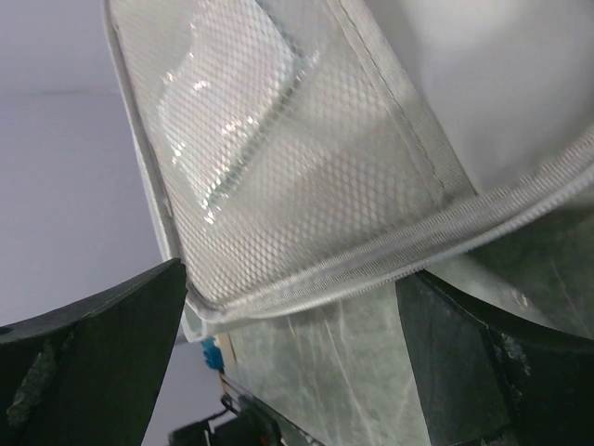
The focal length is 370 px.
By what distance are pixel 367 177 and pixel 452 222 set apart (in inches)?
1.24

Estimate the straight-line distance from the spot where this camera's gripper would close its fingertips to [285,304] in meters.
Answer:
0.020

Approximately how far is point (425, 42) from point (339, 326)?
20.0 cm

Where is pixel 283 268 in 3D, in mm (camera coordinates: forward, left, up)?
(155, 9, -20)

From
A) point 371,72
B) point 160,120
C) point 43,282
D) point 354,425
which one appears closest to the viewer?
point 371,72

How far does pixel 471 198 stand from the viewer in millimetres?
107

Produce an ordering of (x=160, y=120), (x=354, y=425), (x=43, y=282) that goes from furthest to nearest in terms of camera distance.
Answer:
(x=43, y=282)
(x=354, y=425)
(x=160, y=120)

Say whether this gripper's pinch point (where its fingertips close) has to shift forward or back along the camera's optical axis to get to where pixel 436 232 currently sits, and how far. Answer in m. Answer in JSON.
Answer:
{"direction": "back", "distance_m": 0.036}

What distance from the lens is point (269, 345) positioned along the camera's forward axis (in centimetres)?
42.5

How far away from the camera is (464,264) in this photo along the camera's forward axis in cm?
14.7

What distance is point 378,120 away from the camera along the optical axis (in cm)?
11.8

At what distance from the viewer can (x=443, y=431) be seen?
0.324 ft

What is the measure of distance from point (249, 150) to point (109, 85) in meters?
0.874

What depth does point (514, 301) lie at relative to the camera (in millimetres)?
131

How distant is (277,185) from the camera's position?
0.150m

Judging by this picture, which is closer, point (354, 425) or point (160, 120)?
point (160, 120)

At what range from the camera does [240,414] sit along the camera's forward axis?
54.2cm

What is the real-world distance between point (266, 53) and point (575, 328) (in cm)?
14.4

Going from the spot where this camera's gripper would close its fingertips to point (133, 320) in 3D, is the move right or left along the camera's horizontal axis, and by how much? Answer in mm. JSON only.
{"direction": "left", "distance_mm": 43}

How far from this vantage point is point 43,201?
2.518 ft

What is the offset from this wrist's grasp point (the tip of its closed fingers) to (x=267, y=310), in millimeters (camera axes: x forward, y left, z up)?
(18, 11, -23)

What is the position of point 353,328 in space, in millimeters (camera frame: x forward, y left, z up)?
(241, -32, -71)

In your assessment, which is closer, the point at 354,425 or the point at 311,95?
the point at 311,95

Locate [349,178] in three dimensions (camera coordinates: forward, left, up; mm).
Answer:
(129, -16, 15)

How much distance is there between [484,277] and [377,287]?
0.074m

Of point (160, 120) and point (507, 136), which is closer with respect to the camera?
point (507, 136)

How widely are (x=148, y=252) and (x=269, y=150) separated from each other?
29.97 inches
